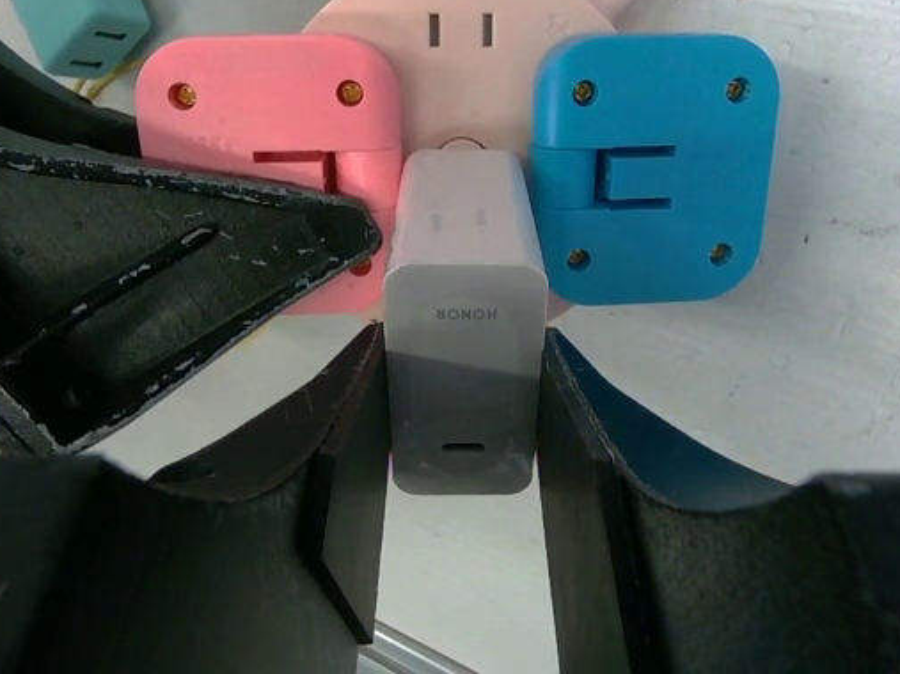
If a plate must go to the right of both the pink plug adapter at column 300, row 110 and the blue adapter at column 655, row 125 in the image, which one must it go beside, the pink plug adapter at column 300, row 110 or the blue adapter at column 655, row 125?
the blue adapter
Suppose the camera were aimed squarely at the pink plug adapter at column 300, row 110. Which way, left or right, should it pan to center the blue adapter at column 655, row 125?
right
